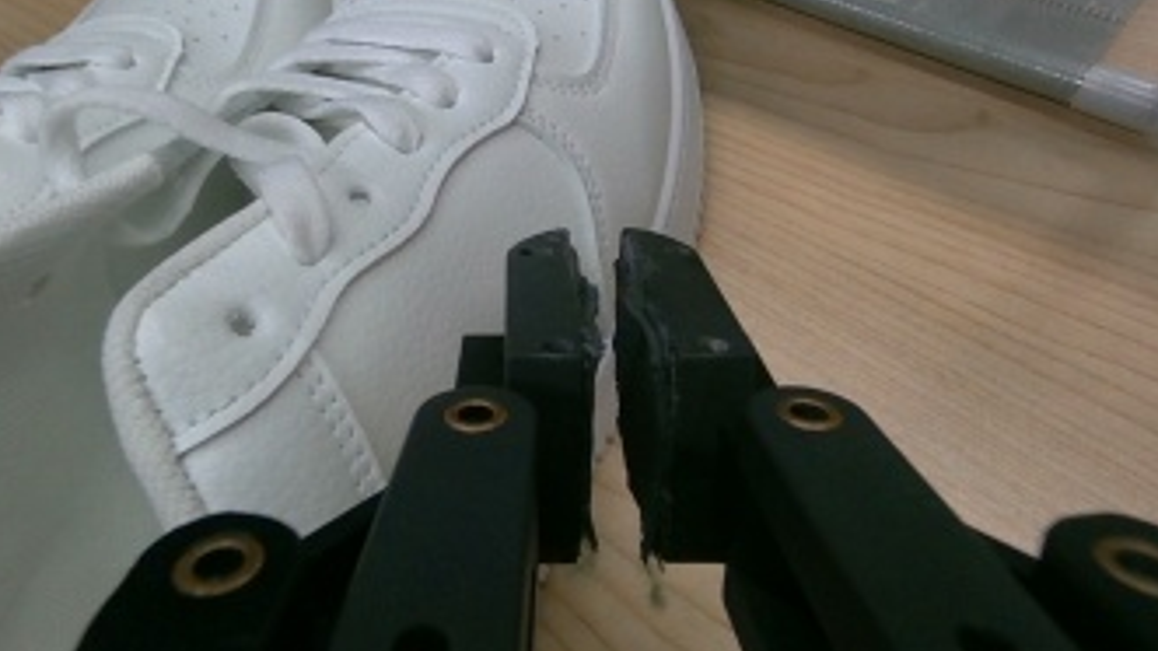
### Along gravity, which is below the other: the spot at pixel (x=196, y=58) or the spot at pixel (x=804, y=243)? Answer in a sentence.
The spot at pixel (x=804, y=243) is lower.

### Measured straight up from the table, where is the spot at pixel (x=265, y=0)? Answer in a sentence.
It's 5.0cm up.

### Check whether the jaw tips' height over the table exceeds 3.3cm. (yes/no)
yes

